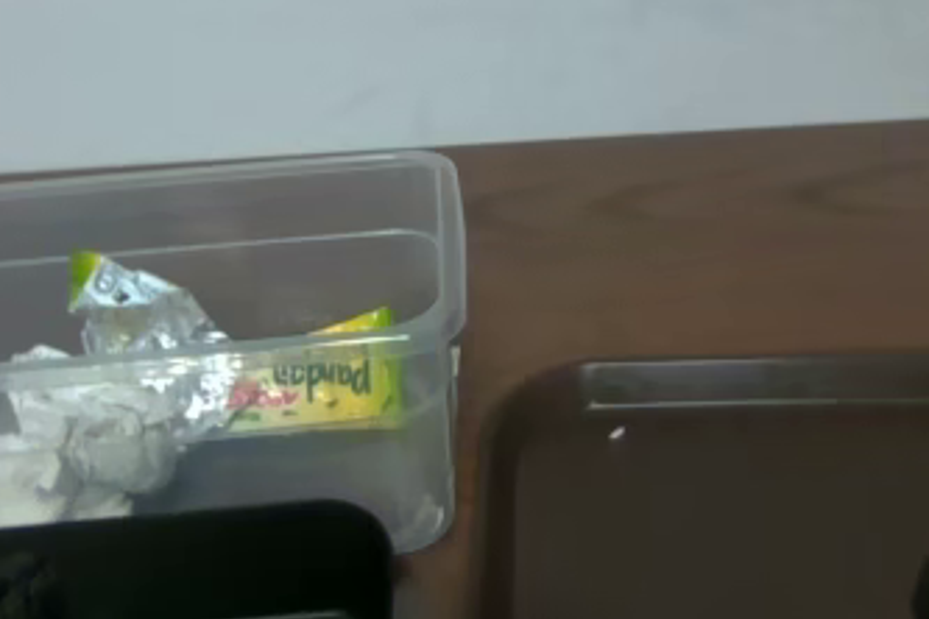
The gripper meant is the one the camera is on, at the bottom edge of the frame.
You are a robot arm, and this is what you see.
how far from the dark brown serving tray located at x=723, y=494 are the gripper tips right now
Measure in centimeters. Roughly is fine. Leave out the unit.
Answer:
25
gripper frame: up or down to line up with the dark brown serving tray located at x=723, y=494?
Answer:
down
